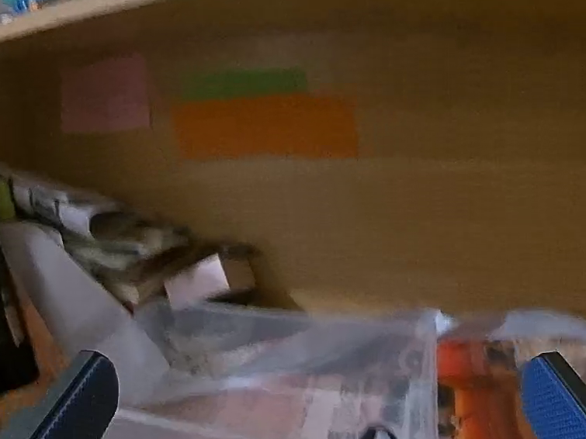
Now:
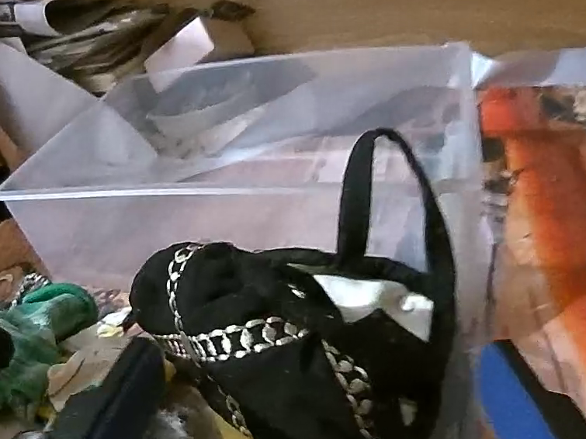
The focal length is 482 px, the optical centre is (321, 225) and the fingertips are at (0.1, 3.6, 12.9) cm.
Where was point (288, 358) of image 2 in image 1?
out of view
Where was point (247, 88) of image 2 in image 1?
[251, 324]
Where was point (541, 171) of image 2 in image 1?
[480, 417]
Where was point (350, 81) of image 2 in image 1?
[337, 330]
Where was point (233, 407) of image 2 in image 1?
out of view
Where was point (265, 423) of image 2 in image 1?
out of view
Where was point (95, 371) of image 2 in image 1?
out of view
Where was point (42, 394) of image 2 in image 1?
out of view
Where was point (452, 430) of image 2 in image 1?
out of view
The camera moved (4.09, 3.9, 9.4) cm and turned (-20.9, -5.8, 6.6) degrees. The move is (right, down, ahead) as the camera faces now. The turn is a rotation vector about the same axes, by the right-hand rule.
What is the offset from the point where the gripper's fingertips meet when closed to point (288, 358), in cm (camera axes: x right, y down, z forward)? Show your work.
Match in image 1: out of view, so can't triangulate
Estimated depth ≈ 10.0 cm
Right of the camera = (x − centre x) × depth / focal length = (288 − 321) × 10.0 / 482 = -0.7 cm
Down from the camera = (y − centre y) × depth / focal length = (358 − 225) × 10.0 / 482 = 2.8 cm
Offset = (right, down, depth) − fingertips = (-0.7, 2.8, 10.0) − (0.1, 3.6, 12.9) = (-0.8, -0.8, -2.9) cm
Between the fingers? maybe
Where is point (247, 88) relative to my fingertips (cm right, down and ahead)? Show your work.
Match in image 1: (251, 324)
Lens distortion: too large to triangulate
Estimated depth ≈ 33.1 cm
Right of the camera ≈ -5.2 cm
Down from the camera ≈ -9.8 cm
Offset = (right, down, depth) − fingertips = (-5.2, -9.8, 33.1) − (0.1, 3.6, 12.9) = (-5.3, -13.4, 20.2) cm
Between the fingers? no
